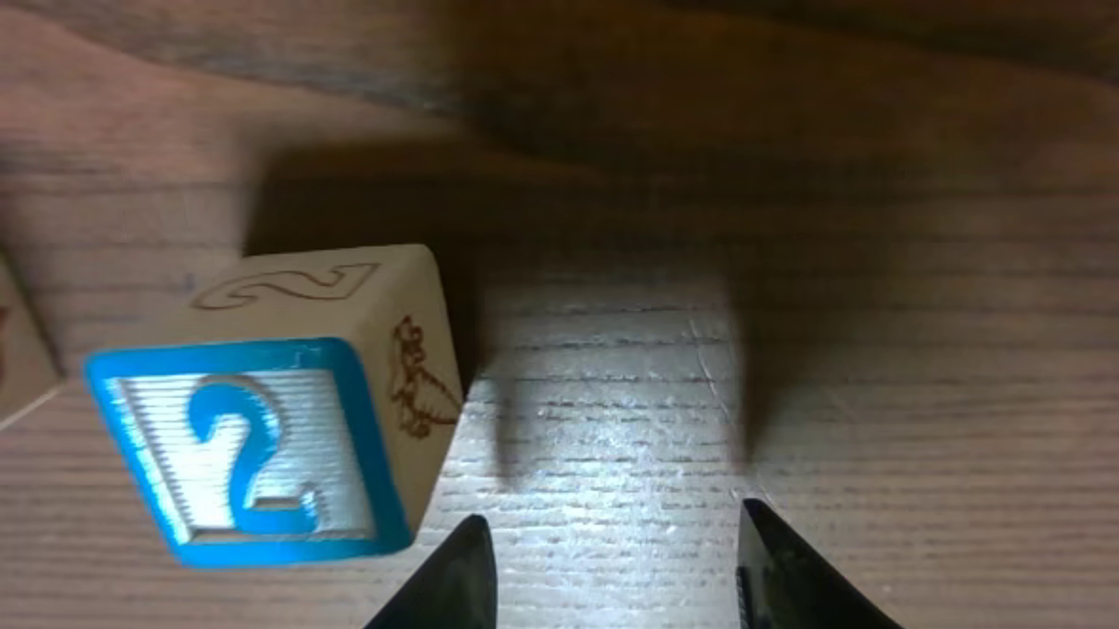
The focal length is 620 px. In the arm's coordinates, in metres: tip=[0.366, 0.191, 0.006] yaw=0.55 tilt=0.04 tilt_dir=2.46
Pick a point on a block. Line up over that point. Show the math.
Block: at (279, 406)
Spot straight below the gripper: (600, 506)
Gap right in the image ~ -0.034 m
Gap up in the image ~ 0.037 m
Image right, in the arm's axes = (cos(yaw), sin(yaw)) = (cos(0.55), sin(0.55)) = (0.853, 0.523)
Image up, in the arm's axes = (-sin(yaw), cos(yaw)) = (-0.523, 0.853)
Move = gap right * image right + gap up * image up = -0.034 * (0.853, 0.523) + 0.037 * (-0.523, 0.853) = (-0.048, 0.014) m
New position = tip + move = (0.366, 0.191) + (-0.048, 0.014) = (0.318, 0.205) m
Distance to move = sqrt((-0.048)**2 + 0.014**2) = 0.050 m
Lined up already (within 0.02 m)? 0.050 >= 0.02, so no
